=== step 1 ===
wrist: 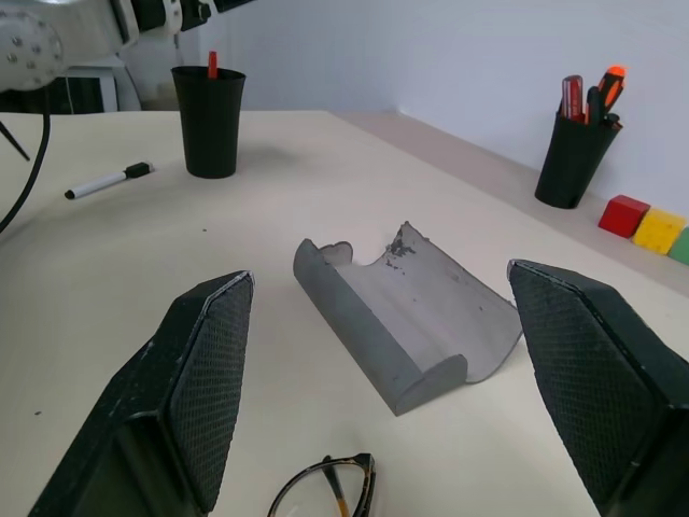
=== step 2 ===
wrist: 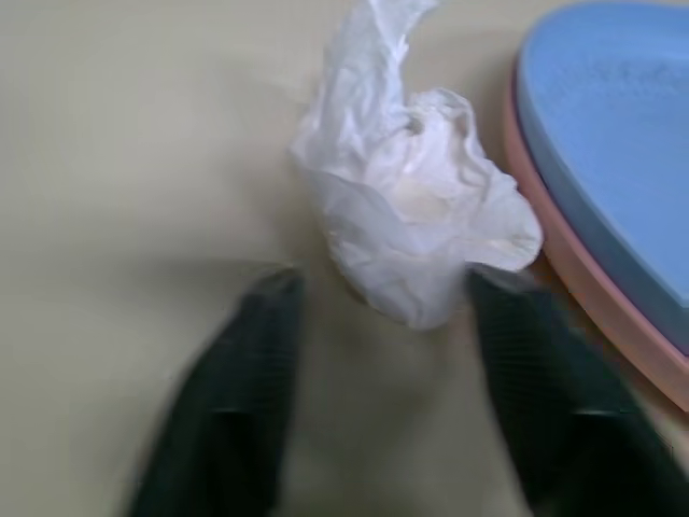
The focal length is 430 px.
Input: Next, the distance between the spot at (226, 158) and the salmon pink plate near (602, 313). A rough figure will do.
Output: 0.11 metres
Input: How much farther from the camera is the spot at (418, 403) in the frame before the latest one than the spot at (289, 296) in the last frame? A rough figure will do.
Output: 0.17 metres
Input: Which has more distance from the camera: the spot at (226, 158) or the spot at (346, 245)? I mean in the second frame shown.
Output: The spot at (226, 158)
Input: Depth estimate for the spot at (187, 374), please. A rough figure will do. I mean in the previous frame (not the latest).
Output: 0.06 metres
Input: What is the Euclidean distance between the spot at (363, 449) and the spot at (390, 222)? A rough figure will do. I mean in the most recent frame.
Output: 0.05 metres
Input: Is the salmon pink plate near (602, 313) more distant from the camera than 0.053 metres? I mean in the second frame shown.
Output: Yes
